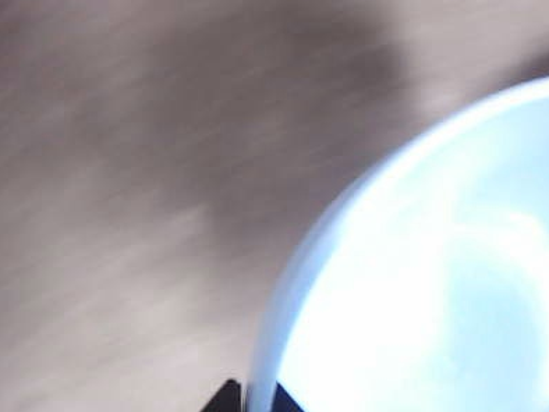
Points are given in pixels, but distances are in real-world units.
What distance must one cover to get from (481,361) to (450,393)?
0.041 ft

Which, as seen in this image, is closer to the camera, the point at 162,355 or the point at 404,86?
the point at 162,355

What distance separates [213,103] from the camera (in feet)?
0.840

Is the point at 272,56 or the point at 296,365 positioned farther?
the point at 272,56

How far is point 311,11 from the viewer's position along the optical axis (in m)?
0.274

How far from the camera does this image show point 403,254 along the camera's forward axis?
0.546ft

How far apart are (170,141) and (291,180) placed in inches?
2.09

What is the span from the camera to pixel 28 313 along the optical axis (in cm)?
22.7

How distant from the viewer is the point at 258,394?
0.100 meters

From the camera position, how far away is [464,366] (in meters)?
0.175

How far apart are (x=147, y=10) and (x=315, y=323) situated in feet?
0.501

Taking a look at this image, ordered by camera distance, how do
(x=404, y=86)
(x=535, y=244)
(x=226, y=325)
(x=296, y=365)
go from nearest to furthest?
(x=296, y=365) < (x=535, y=244) < (x=226, y=325) < (x=404, y=86)

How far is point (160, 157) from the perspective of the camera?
247mm

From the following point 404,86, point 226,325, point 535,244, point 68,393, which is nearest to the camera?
point 535,244

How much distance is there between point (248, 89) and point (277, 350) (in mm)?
175

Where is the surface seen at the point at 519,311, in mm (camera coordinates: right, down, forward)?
(68, 29, 177)

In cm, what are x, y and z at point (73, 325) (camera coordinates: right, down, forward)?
(-7.5, 4.4, 23.2)

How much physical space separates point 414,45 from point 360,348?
17.2cm

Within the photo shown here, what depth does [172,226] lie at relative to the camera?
24.7 centimetres

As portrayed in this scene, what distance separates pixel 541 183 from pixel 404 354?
0.056m

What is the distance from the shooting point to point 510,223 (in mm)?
170

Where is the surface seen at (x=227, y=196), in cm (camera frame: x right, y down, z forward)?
(-1.9, -0.4, 25.6)
